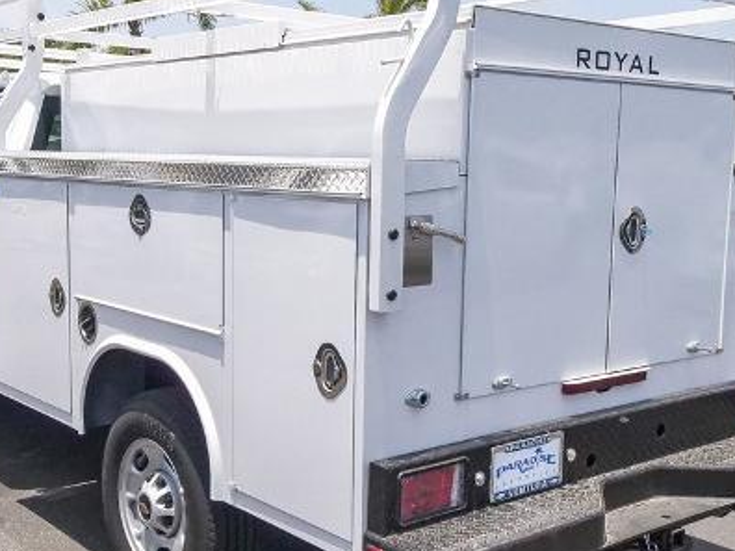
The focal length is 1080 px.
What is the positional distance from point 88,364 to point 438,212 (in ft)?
5.79

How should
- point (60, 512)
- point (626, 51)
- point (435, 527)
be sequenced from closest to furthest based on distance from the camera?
1. point (435, 527)
2. point (626, 51)
3. point (60, 512)

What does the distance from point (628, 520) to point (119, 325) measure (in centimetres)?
195

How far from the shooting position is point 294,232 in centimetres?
320

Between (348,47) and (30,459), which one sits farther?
(30,459)

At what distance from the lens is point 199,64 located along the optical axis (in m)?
4.31

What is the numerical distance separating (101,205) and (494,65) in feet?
5.49

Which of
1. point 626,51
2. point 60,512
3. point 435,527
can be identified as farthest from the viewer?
point 60,512

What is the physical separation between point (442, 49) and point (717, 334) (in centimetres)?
182

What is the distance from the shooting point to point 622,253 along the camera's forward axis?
378 centimetres

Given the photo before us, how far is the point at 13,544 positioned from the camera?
4677 mm

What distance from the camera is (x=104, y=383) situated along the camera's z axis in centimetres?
432

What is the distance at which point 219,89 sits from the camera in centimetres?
424

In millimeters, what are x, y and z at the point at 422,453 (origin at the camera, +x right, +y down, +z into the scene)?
(159, 520, 3161)

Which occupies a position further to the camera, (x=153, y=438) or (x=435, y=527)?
(x=153, y=438)

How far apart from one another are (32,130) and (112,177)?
4.21 feet

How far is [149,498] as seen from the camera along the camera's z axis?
12.9 feet

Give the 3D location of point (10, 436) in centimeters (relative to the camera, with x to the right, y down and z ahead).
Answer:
(-209, 94, 626)

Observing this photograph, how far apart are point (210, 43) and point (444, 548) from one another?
2387 millimetres

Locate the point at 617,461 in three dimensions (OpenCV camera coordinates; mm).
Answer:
(854, 635, 3726)

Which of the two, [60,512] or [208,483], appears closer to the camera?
[208,483]

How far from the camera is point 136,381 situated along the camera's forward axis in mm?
4331

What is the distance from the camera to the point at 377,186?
9.57 feet
